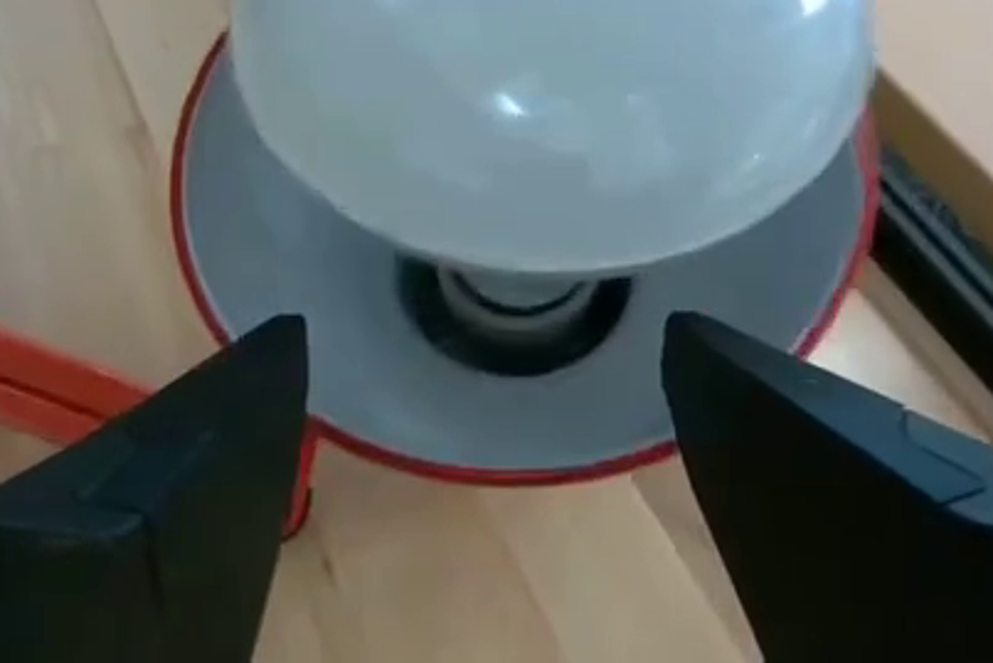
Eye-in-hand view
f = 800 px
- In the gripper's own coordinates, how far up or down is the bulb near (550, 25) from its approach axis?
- Go 4.2 cm up.
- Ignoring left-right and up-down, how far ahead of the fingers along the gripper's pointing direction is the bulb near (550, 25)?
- Still 1.9 cm.
